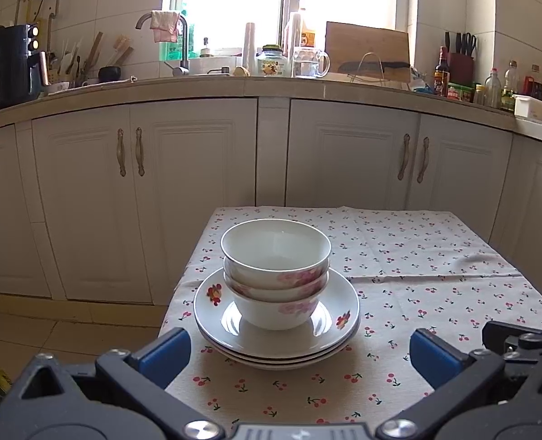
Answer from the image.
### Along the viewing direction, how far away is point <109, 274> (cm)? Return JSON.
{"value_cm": 107.6}

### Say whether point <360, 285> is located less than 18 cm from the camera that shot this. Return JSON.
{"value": false}

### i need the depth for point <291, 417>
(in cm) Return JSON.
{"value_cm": 26.1}

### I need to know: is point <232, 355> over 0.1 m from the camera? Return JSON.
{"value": true}

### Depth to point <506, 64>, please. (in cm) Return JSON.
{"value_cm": 100.6}

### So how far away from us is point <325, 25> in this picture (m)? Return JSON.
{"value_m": 1.200}

